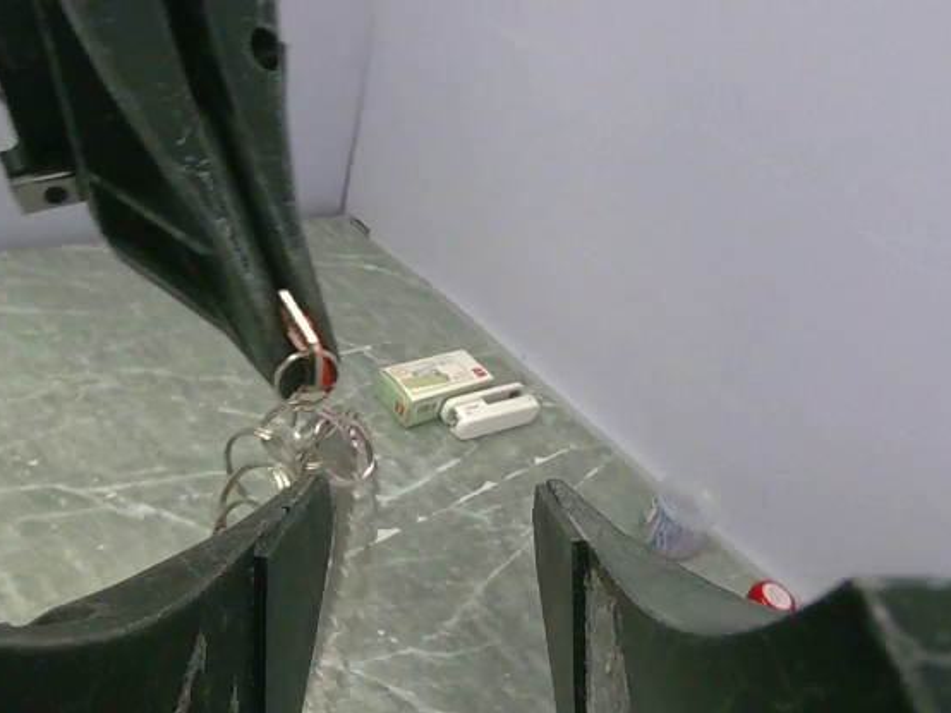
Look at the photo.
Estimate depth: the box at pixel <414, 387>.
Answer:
Around 658 millimeters.
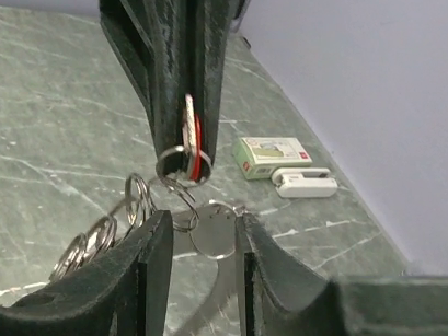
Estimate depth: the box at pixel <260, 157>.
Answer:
Around 622 millimeters.
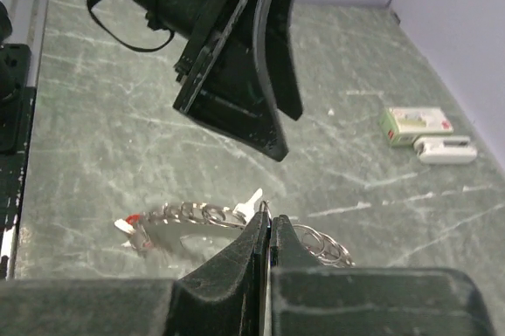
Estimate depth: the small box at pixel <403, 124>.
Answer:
Around 549 millimeters.
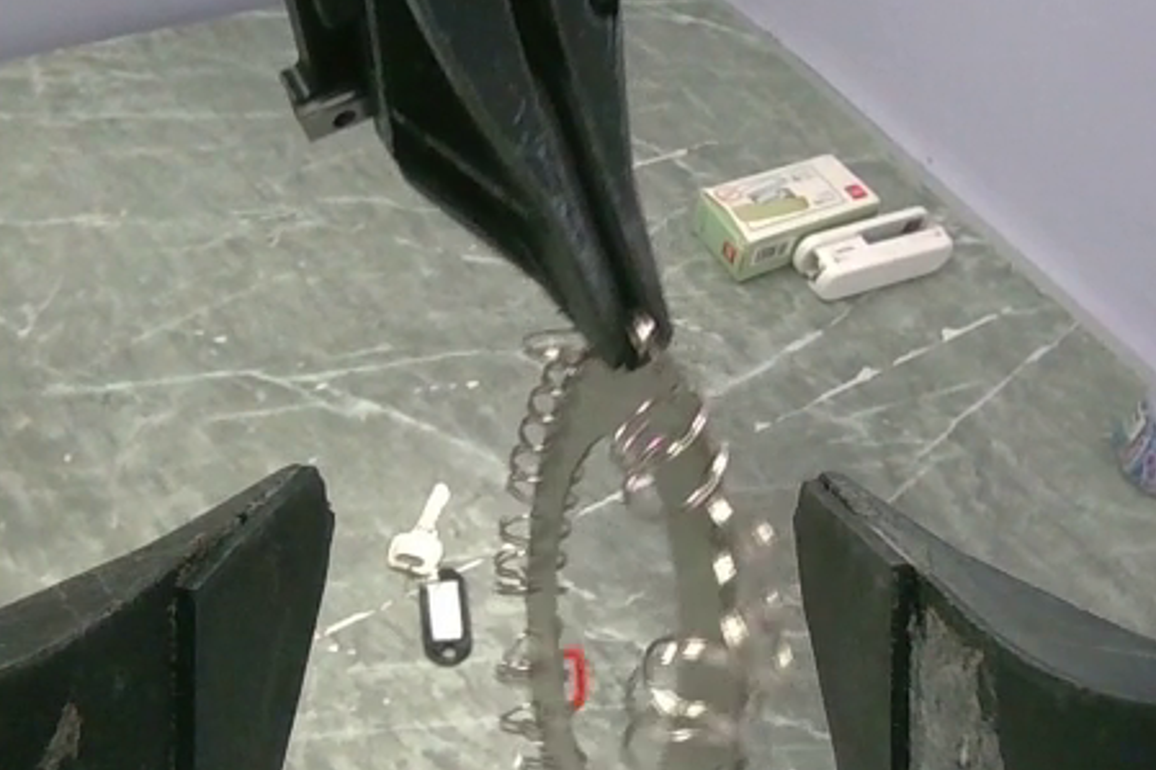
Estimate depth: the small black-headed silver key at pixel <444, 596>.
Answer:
Around 483 millimeters.
